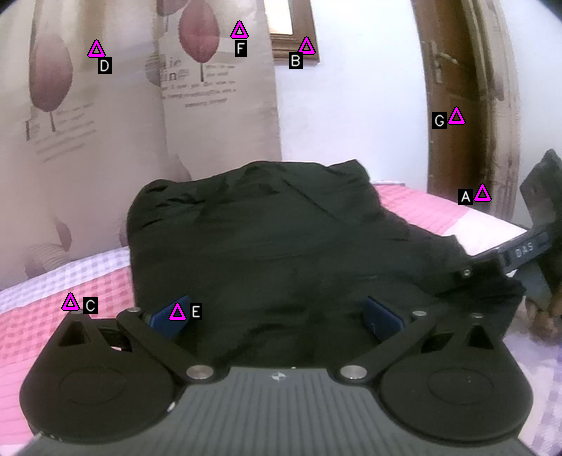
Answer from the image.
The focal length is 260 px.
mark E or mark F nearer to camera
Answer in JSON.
{"estimate": "mark E"}
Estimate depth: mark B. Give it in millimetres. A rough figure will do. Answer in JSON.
{"estimate_mm": 477}
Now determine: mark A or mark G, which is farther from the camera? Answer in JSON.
{"estimate": "mark A"}
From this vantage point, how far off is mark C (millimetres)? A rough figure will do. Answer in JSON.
{"estimate_mm": 300}
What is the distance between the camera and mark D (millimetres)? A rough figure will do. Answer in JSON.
{"estimate_mm": 270}
